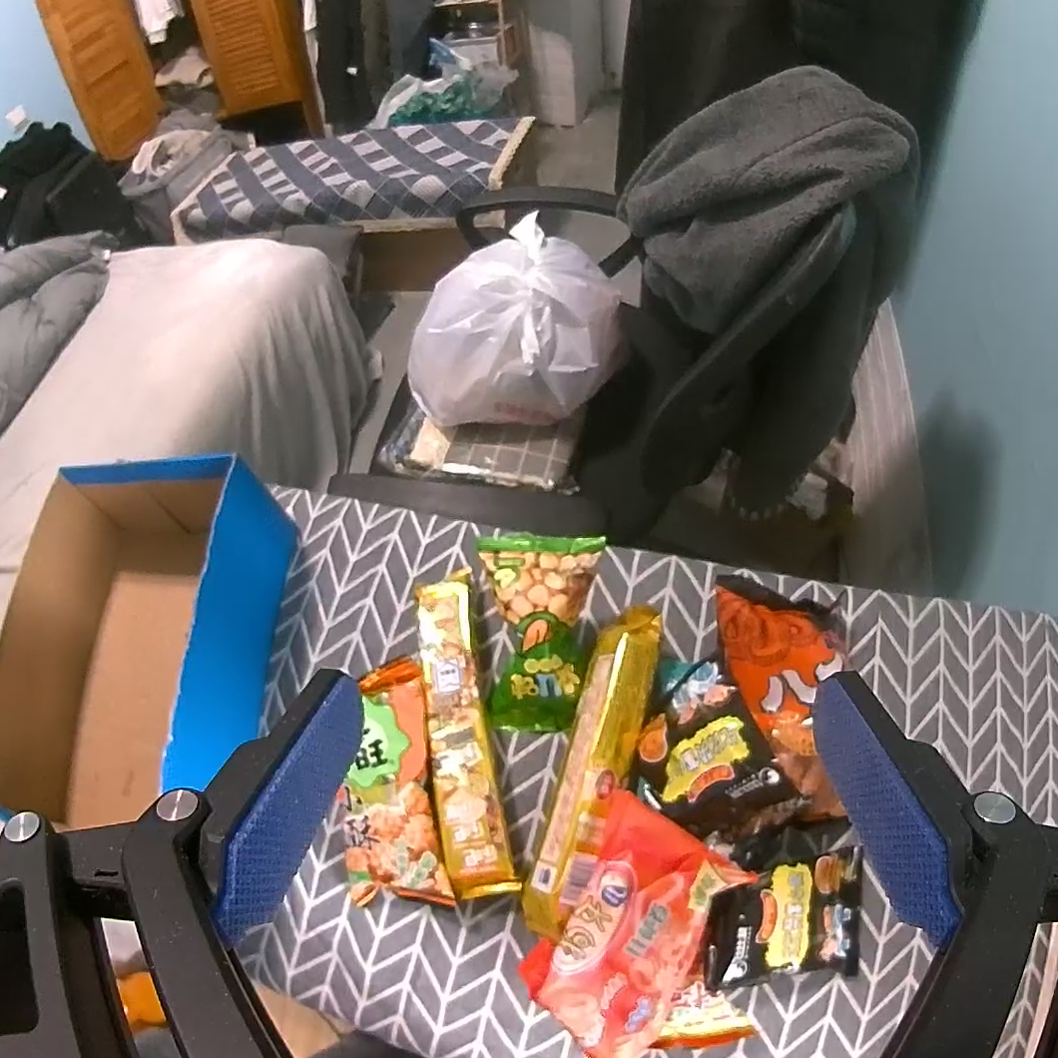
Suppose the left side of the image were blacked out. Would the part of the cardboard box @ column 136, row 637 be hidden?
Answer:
yes
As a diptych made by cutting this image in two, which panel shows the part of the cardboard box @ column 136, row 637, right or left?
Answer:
left
